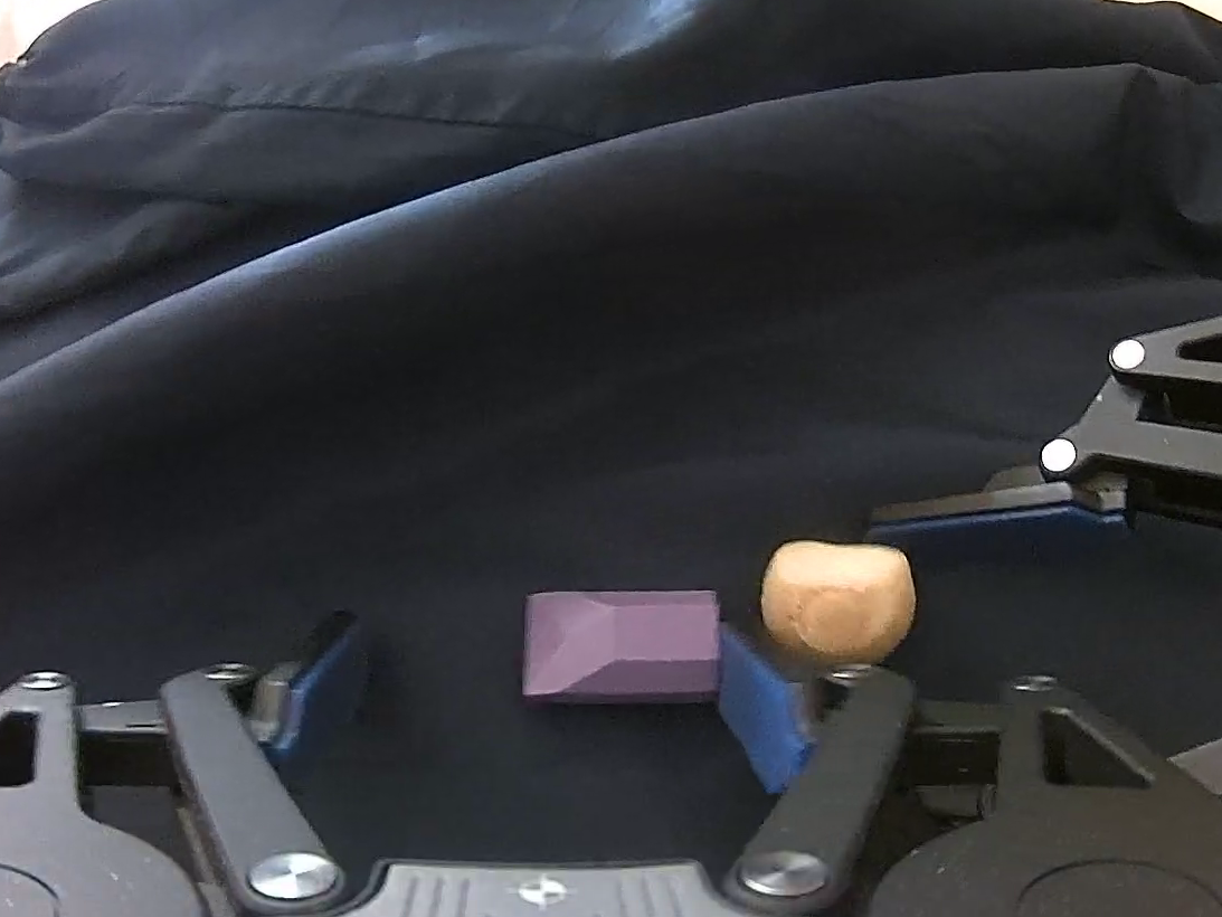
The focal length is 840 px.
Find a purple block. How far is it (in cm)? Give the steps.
Position in the image: (589, 644)
Endpoints: (621, 593), (621, 700)
Size in pixels = 700 - 593 = 107 px
Physical size ~ 2.0 cm
Distance = focal length * physical size / size in pixels = 840 * 2.0 / 107 = 15.7 cm
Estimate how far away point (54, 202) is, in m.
0.226
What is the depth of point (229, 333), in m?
0.147
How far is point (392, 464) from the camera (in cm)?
17.3
